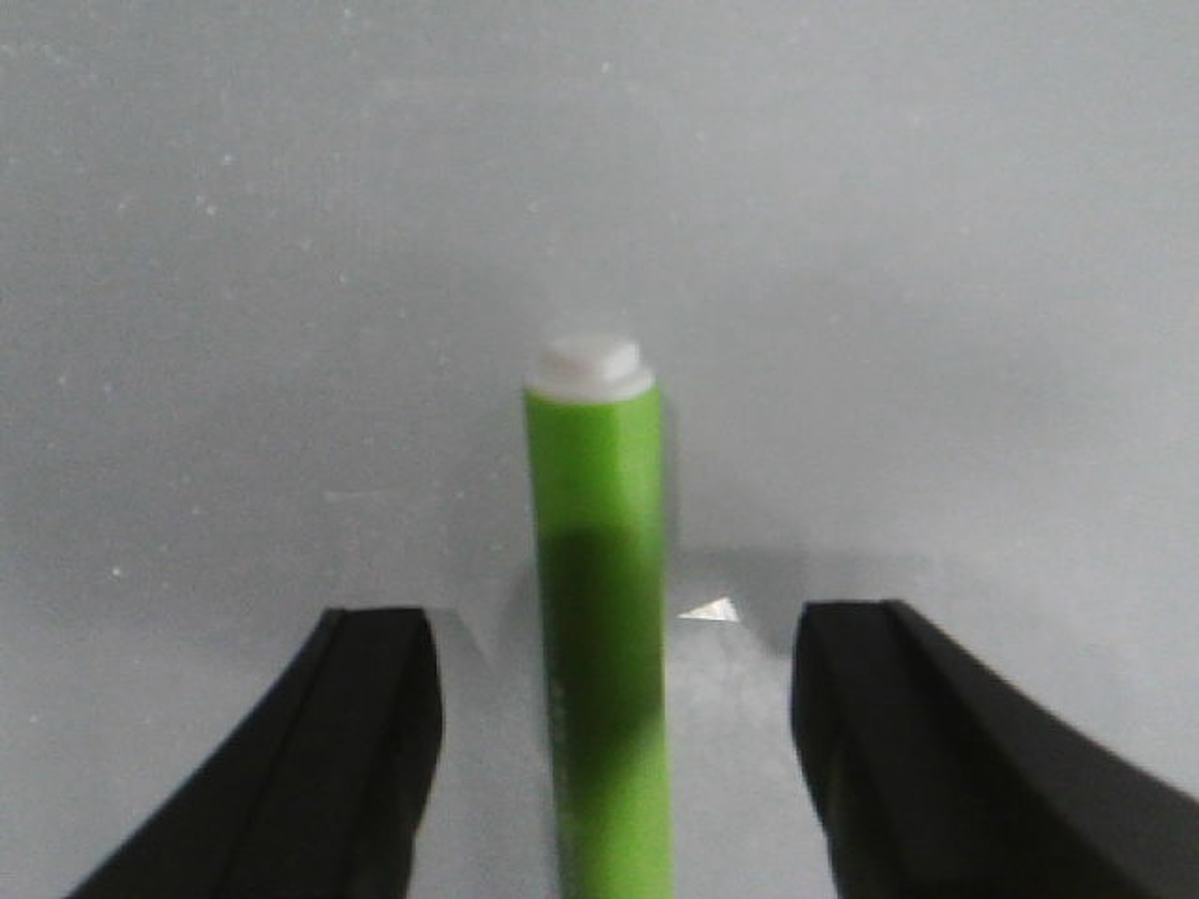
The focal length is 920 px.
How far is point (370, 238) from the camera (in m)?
0.107
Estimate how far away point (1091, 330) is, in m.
0.115
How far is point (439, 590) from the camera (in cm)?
12.1
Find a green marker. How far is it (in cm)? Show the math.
Pixel: (592, 403)
Opposite edges: (543, 619), (661, 616)
Size in pixels = √((661 - 543)² + (619 - 616)²) = 118 px
Physical size ≈ 1.4 cm
Depth = focal length × physical size / size in pixels = 920 × 1.4 / 118 = 10.9 cm
